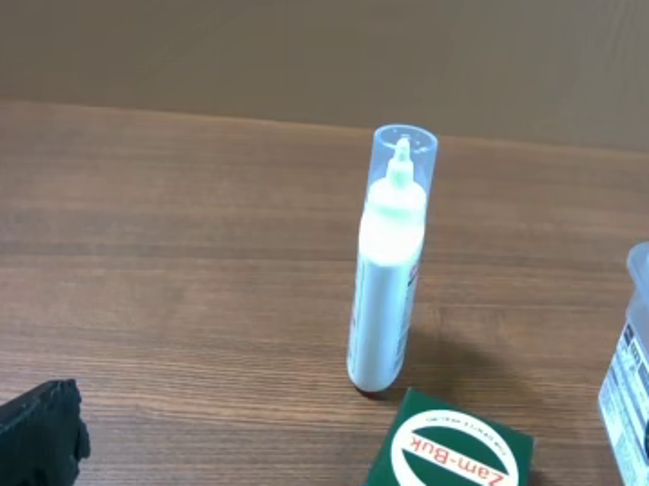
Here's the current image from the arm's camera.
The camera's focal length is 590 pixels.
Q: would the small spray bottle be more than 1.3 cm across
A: Yes
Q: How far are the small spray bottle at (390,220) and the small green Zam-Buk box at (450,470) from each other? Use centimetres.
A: Roughly 11.2 cm
